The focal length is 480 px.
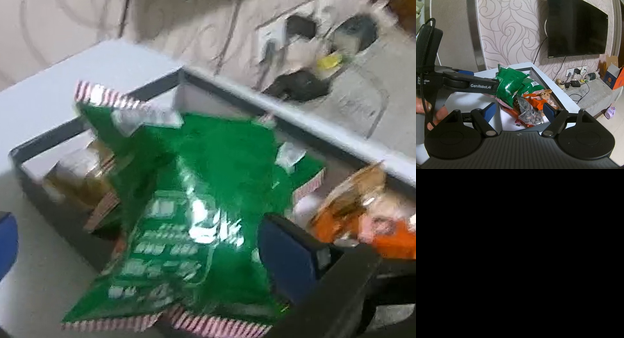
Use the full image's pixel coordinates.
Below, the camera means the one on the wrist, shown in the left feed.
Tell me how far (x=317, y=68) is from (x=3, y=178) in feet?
3.036

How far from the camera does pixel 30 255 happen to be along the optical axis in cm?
28.8

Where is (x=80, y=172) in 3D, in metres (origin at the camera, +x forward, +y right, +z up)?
(0.300, -0.081, -0.003)

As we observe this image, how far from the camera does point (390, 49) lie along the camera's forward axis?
4.032 ft

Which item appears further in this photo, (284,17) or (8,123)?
(284,17)

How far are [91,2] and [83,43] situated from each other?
2.41 inches

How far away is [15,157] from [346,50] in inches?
42.20

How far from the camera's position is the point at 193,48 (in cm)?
84.8

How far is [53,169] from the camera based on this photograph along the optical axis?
12.27 inches

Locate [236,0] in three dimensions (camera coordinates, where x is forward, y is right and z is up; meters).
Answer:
(0.869, 0.059, 0.317)

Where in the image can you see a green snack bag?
[189, 223]

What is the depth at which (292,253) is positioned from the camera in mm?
114

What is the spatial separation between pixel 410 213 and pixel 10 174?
284 mm

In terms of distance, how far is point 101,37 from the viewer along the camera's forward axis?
66.5cm

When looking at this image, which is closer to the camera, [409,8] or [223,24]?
[223,24]

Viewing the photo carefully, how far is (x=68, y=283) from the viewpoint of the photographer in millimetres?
278

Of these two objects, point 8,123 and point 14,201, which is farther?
point 8,123

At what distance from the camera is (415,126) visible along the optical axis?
1.006 metres
